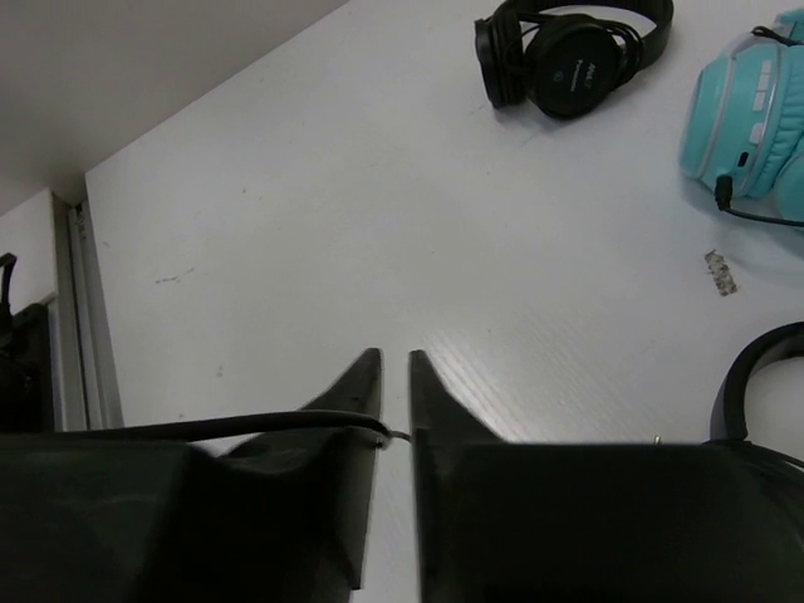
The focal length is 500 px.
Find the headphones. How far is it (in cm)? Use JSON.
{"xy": [573, 63], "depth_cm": 34.9}
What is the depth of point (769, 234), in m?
0.287
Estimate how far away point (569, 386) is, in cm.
27.7
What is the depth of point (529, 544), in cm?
2.9
